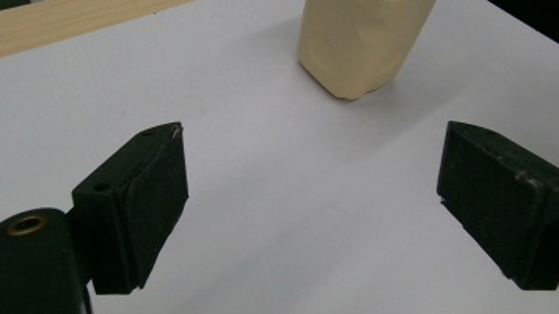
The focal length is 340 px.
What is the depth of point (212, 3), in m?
0.38
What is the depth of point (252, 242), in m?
0.23
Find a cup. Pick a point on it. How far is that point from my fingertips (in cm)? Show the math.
Where the fingertips would meet: pixel (321, 164), depth ≈ 11.4 cm
Cup: pixel (365, 19), depth ≈ 24.3 cm
Forward = object depth - fingertip depth = 24.3 - 11.4 = 12.9 cm
Right of the fingertips ≈ 4.2 cm
Down from the fingertips ≈ -9.4 cm
Distance = √(forward² + right² + down²) = √(12.9² + 4.2² + (-9.4)²) = 16.5 cm
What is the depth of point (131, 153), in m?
0.08
